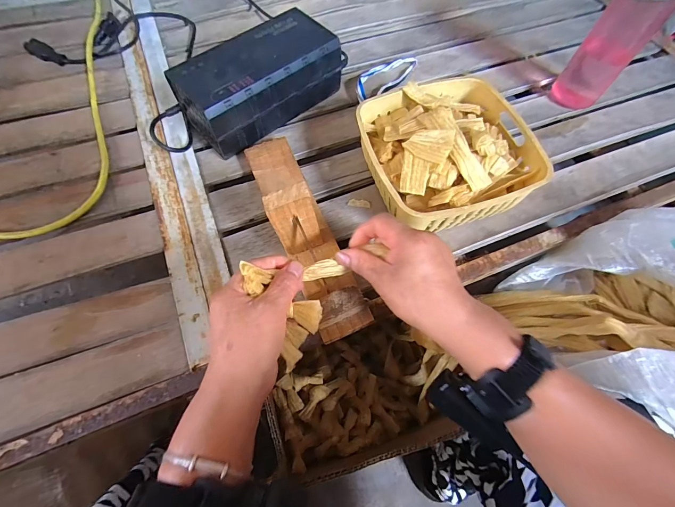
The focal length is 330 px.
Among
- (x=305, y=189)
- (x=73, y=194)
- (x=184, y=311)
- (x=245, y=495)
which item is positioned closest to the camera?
(x=245, y=495)

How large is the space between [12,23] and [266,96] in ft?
1.781

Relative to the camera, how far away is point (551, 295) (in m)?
0.429

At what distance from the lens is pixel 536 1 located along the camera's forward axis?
0.643 meters

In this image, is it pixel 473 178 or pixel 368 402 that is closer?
pixel 473 178

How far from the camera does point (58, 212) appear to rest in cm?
42.3

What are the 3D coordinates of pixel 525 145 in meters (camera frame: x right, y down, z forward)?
(0.219, -0.126, 0.384)

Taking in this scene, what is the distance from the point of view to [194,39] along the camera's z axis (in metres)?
0.575

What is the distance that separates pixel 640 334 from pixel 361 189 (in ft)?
1.186

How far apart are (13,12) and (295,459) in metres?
0.886

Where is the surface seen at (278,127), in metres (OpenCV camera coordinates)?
(-0.088, -0.186, 0.489)

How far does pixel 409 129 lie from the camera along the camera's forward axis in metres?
0.387

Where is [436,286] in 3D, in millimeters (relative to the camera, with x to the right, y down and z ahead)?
(79, 27, 264)

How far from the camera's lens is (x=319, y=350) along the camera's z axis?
1.869ft

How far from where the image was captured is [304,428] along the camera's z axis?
478 millimetres

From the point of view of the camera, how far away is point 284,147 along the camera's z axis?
1.465 feet

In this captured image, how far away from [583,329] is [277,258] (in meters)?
0.344

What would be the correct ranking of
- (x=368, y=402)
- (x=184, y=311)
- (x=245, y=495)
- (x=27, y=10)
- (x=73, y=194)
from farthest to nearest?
(x=27, y=10) > (x=368, y=402) > (x=73, y=194) > (x=184, y=311) > (x=245, y=495)

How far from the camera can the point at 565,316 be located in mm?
415

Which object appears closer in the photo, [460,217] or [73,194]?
[460,217]

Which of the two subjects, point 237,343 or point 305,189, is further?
point 305,189

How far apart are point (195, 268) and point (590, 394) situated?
397 millimetres

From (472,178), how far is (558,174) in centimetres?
21.0
